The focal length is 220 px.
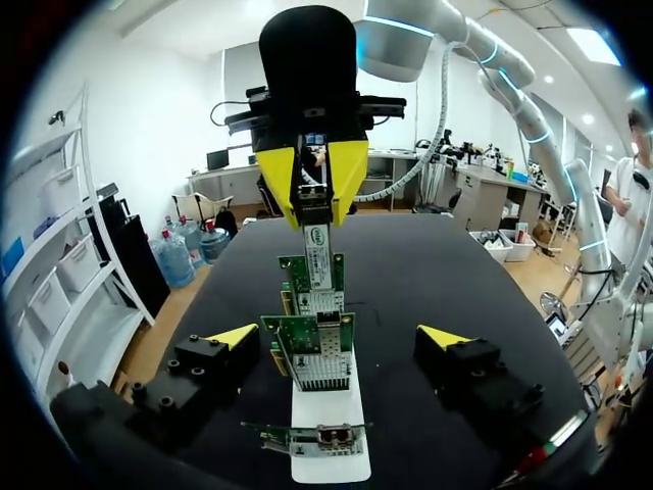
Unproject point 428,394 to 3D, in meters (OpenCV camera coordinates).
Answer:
(0.112, 0.178, 0.203)

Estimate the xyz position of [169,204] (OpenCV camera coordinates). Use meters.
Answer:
(-1.850, -0.499, 1.815)

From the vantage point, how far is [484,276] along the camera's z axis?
389 mm

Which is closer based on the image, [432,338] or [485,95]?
[432,338]

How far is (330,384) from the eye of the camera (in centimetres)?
18.9

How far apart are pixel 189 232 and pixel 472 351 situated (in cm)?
200.8

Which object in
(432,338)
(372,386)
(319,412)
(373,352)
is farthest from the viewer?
(373,352)

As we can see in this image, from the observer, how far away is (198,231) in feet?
5.296

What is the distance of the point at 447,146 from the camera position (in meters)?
1.773

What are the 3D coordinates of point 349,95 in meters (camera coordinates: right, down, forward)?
(0.010, -0.118, 0.133)

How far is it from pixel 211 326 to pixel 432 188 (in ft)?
8.431

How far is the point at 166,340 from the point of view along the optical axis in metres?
0.990

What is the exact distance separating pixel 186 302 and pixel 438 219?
5.623 ft

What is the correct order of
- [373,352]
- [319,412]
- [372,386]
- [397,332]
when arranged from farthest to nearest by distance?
[397,332], [373,352], [372,386], [319,412]

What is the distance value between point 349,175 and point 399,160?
2782mm

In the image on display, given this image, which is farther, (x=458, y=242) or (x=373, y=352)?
(x=458, y=242)

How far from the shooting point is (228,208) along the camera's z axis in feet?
6.421

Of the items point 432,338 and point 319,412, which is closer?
point 432,338

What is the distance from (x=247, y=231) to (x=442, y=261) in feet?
1.751

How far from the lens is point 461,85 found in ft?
6.599

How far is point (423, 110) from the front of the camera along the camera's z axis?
7.574ft

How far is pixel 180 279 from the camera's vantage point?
4.756 feet

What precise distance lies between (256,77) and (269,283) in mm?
3047
